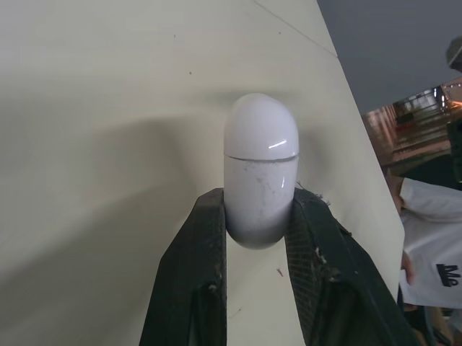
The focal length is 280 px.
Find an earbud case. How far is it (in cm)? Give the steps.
Position in the image: (260, 169)
Endpoints: (259, 248), (262, 94)
Size in pixels = √((262 − 259)² + (248 − 94)²) = 154 px
True size ≈ 4.4 cm
Distance = focal length × true size ÷ size in pixels = 280 × 4.4 ÷ 154 = 8.0 cm
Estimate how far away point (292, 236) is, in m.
0.08
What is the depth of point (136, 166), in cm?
11.9
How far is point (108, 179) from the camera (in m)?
0.11
